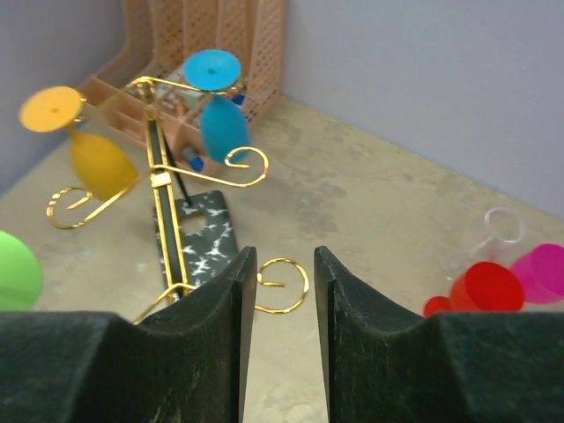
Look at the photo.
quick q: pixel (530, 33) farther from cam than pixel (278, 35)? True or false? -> False
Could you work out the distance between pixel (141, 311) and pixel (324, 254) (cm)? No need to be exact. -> Around 56 centimetres
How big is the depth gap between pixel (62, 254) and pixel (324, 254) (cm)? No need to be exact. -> Around 51 centimetres
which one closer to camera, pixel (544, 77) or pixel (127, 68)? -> Pixel (544, 77)
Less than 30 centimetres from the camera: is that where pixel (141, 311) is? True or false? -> False
